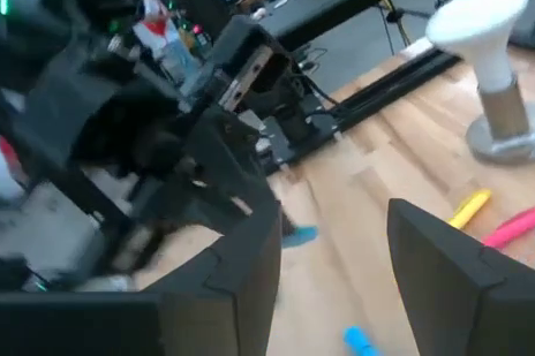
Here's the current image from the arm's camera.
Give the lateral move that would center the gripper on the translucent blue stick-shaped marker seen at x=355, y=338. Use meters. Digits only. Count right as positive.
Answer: 0.036
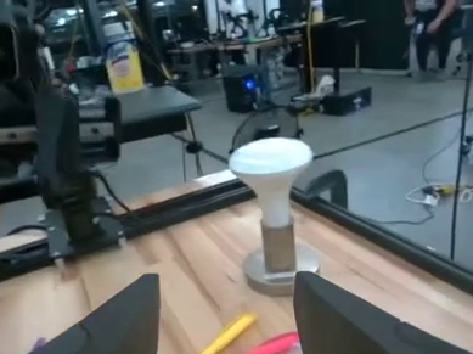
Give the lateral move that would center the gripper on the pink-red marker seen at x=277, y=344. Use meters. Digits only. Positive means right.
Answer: 0.076
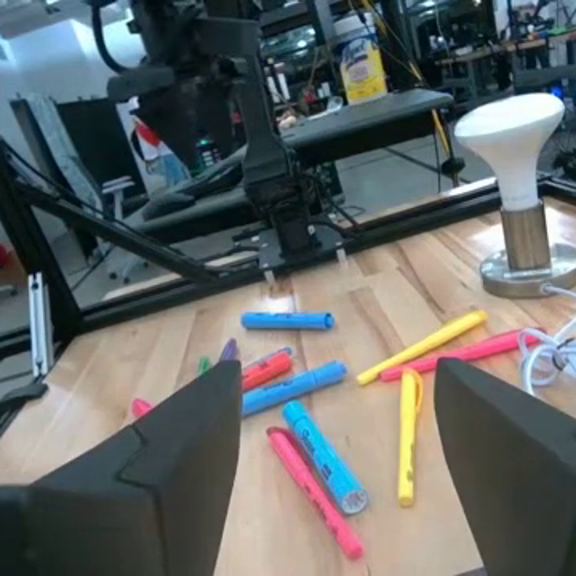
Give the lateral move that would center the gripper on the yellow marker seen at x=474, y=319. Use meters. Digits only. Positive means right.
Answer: 0.153
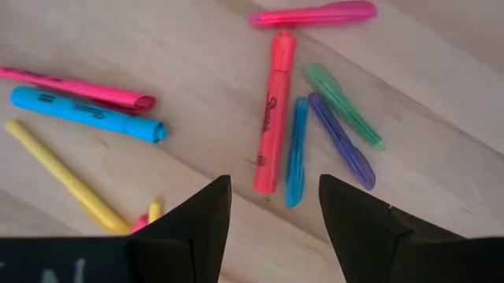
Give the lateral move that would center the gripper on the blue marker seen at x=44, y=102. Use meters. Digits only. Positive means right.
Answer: -0.173
